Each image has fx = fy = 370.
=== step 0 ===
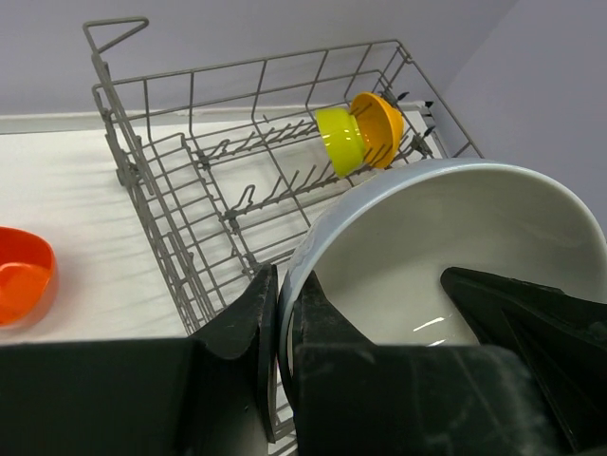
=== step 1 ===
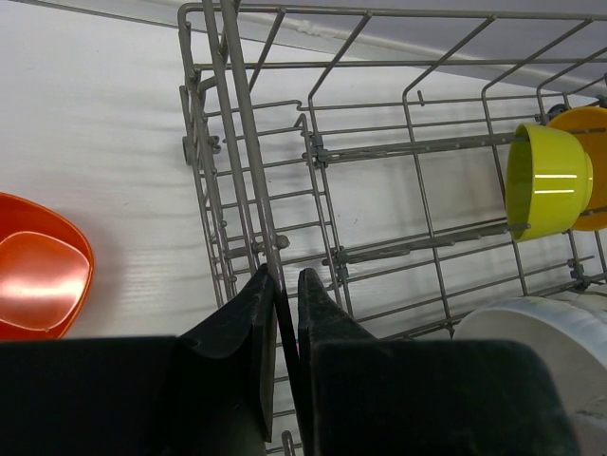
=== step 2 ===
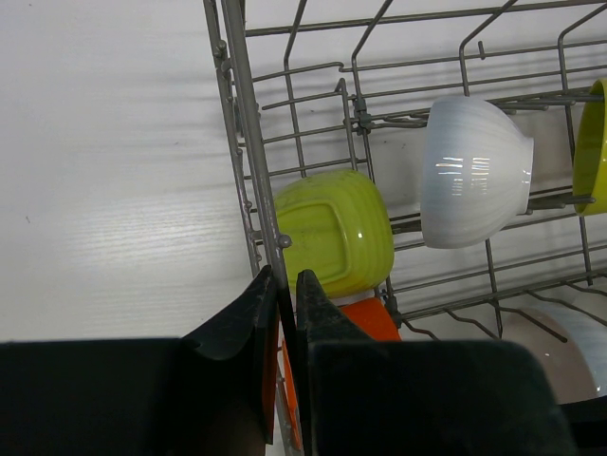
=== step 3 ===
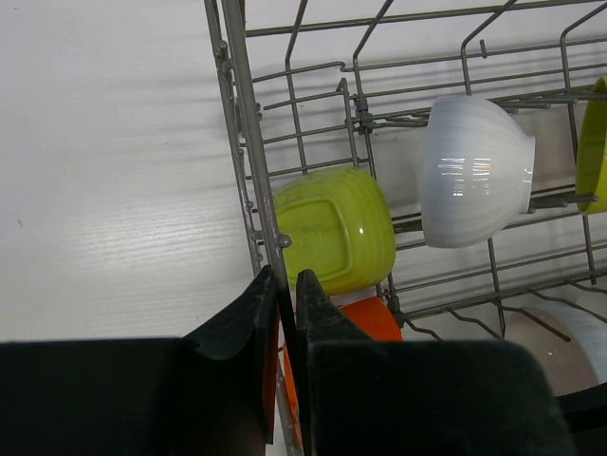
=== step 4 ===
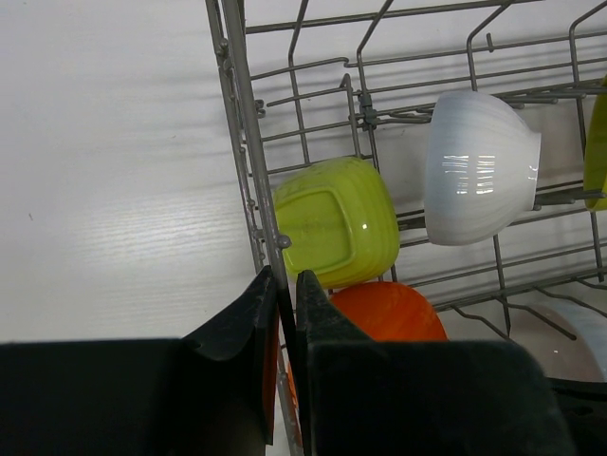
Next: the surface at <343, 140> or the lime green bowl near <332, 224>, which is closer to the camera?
The lime green bowl near <332, 224>

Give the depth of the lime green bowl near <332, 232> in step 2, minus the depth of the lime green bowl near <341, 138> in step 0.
-26.6 centimeters

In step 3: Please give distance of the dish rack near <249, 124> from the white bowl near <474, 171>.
16.8 centimeters

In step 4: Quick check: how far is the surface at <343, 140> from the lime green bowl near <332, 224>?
13.4 centimeters

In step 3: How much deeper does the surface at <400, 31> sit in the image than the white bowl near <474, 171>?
13.5 centimeters

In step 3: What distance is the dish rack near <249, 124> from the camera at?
12.7 centimeters

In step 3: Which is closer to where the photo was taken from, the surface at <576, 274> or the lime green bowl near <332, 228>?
The lime green bowl near <332, 228>

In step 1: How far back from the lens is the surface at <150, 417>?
3.1 centimeters

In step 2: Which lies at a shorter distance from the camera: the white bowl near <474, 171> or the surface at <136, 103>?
The white bowl near <474, 171>

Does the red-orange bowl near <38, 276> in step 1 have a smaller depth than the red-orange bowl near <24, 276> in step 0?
Yep

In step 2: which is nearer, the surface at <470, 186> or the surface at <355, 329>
The surface at <355, 329>

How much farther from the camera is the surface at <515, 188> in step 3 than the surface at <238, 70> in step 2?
11.7 centimeters

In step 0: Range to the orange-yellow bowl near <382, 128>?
58.1 centimeters

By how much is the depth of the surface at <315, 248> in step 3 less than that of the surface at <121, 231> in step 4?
8.0 centimeters

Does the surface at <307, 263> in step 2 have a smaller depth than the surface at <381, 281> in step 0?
Nope

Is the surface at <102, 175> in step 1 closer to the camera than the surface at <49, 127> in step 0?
Yep

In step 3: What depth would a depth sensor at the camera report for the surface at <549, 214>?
39.7 centimeters

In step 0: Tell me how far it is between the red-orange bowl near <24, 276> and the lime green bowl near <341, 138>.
45.4 centimeters

